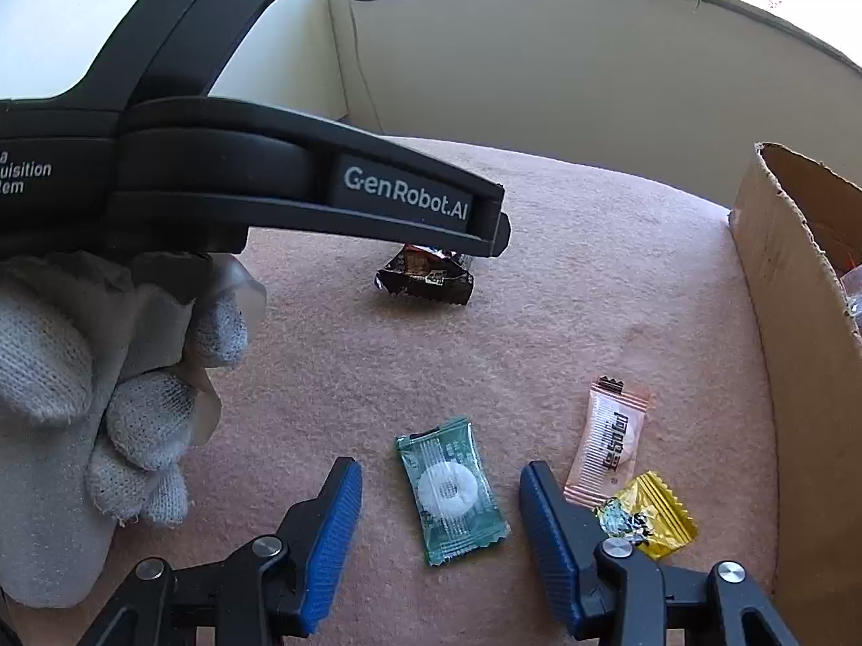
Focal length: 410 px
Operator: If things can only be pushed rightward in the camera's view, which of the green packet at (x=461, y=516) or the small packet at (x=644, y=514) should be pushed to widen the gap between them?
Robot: the small packet
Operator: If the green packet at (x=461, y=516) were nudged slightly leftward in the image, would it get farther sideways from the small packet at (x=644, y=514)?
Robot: yes
